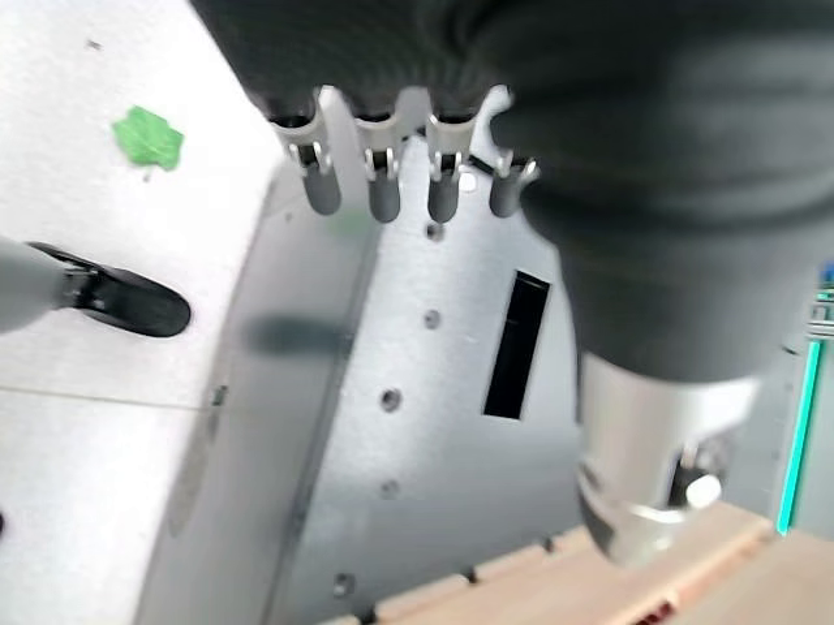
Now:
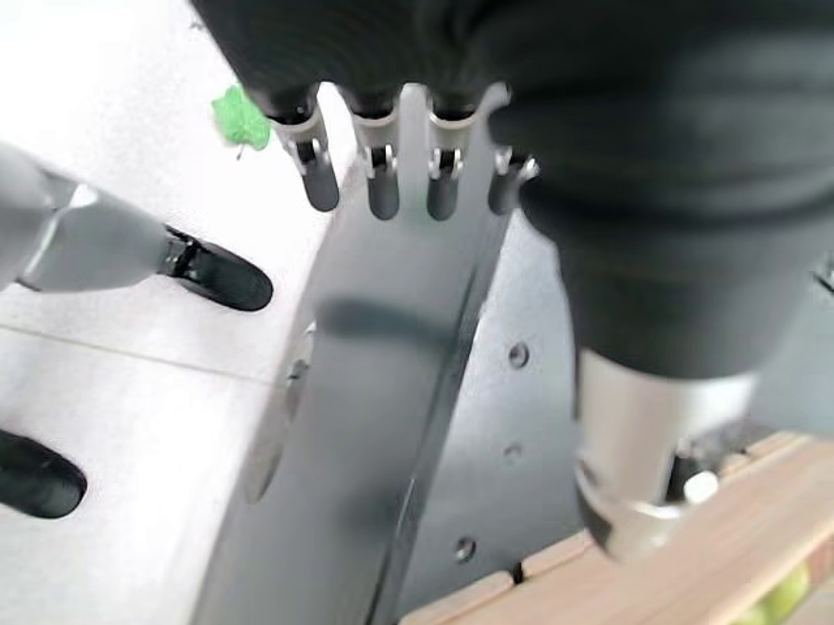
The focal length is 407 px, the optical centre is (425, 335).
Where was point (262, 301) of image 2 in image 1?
[180, 326]
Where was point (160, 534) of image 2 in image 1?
[85, 573]
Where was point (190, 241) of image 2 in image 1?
[94, 270]
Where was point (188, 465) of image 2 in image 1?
[109, 500]
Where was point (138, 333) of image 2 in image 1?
[44, 369]
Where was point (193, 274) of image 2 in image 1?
[100, 303]
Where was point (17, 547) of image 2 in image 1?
out of view
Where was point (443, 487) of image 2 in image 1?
[319, 529]
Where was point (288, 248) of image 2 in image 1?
[206, 269]
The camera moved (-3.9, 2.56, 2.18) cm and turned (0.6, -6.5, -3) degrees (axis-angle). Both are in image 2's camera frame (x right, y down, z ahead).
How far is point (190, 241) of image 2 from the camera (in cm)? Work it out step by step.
Same point in image 1: (94, 270)
Lens distortion: small
With the camera's turn undone = (94, 270) rotated by (-0.6, 6.5, 3) degrees = (168, 265)
Shift in y = 265 - 241 = 24 px
Pixels from centre = 265 - 335 = -70 px
Depth = (focal length * move down - pixels from centre * move ahead) / shift = (407 * 2.56 - (-70) * 2.18) / 24 = (1041.92 - (-152.6)) / 24 = 1194.52 / 24 = 49.8 cm
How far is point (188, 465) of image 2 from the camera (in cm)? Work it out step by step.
Same point in image 1: (109, 500)
Lens distortion: small
With the camera's turn undone = (109, 500) rotated by (-0.6, 6.5, 3) degrees = (169, 478)
Shift in x = 169 - 188 = -19 px
Pixels from centre = 169 - 425 = -256 px
Depth = (focal length * move right - pixels from centre * move ahead) / shift = (407 * (-3.9) - (-256) * 2.18) / (-19) = (-1587.3 - (-558.08)) / (-19) = -1029.22 / (-19) = 54.2 cm
